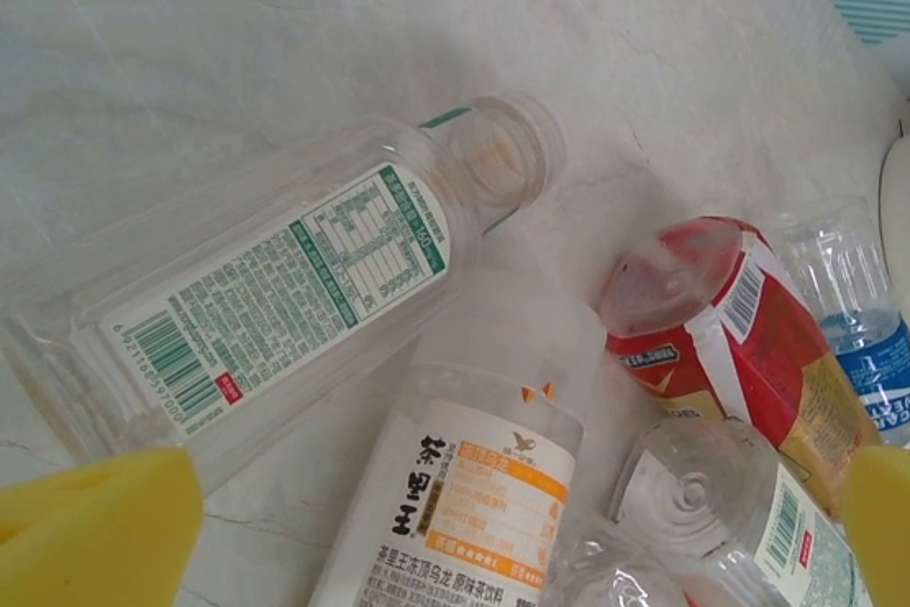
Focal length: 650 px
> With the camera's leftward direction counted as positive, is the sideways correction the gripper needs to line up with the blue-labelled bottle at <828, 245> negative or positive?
negative
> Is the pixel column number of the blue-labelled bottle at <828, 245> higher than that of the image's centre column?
yes
